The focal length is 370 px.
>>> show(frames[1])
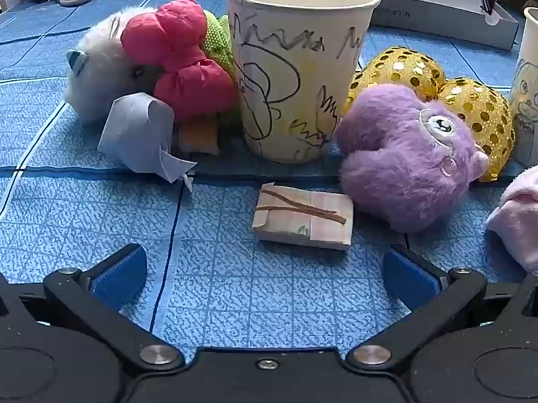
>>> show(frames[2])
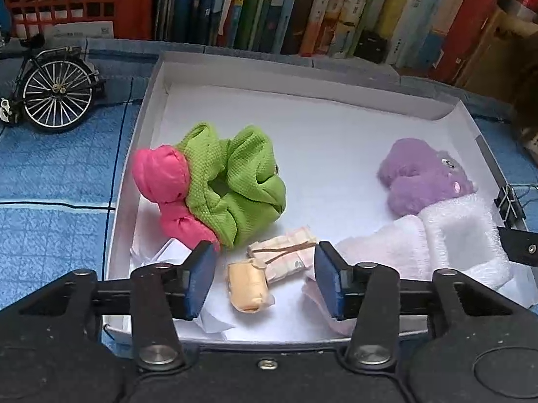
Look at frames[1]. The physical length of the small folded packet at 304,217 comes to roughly 4.4 cm.
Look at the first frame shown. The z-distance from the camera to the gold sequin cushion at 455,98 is 19.1 cm.
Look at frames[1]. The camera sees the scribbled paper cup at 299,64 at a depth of 15.2 cm.
